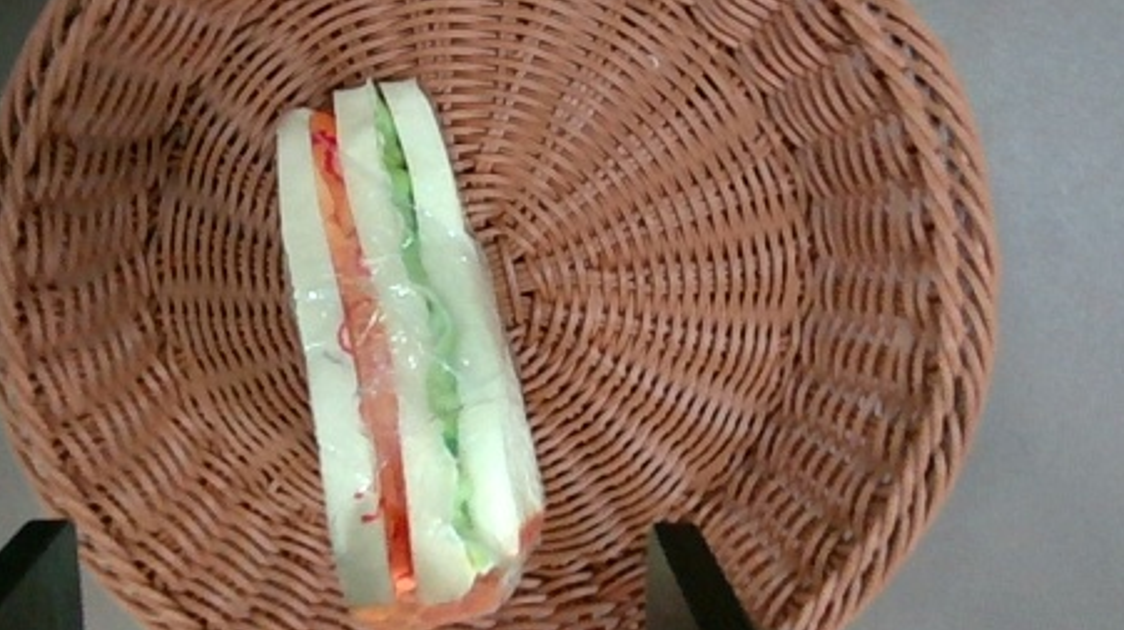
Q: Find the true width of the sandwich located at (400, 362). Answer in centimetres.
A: 5.1 centimetres.
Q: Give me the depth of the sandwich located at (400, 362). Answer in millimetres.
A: 241 millimetres.
